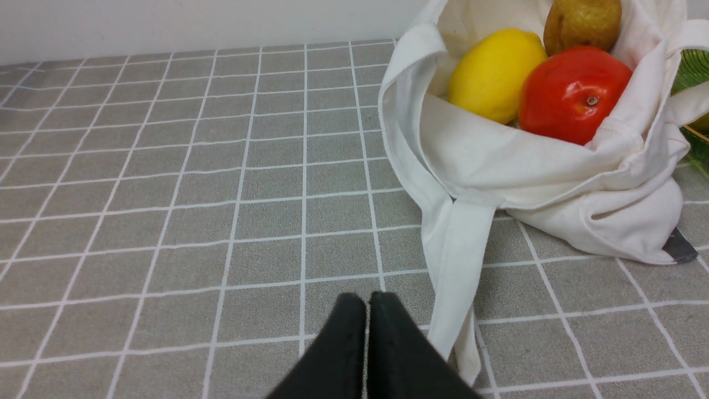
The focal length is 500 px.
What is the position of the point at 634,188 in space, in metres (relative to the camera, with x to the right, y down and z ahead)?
(0.163, -0.010, 0.295)

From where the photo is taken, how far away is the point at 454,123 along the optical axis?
1.187ft

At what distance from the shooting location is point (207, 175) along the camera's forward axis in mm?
383

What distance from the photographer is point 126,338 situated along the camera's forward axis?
0.28m

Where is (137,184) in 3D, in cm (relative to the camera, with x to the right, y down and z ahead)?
(-16.5, -1.6, 37.8)

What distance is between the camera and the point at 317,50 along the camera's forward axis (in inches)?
21.05

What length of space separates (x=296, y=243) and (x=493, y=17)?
0.806 feet

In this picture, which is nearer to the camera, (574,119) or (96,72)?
(574,119)

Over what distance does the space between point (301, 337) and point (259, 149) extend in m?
0.18

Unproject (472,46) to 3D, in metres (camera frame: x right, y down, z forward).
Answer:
(0.093, -0.129, 0.406)

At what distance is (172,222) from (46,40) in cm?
32.9

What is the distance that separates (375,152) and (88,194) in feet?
0.71

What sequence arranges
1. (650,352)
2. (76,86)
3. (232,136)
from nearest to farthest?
(650,352) → (232,136) → (76,86)

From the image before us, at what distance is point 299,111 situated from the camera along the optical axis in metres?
0.45

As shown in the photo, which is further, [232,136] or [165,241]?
[232,136]

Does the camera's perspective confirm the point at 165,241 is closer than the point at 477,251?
No

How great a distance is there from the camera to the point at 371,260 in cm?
31.2

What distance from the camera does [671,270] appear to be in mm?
294

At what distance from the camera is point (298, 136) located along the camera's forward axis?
1.367ft

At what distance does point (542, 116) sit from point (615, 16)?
0.280 ft

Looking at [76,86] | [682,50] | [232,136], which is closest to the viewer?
[682,50]

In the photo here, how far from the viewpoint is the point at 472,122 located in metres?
0.36

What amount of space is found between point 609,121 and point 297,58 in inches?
12.93
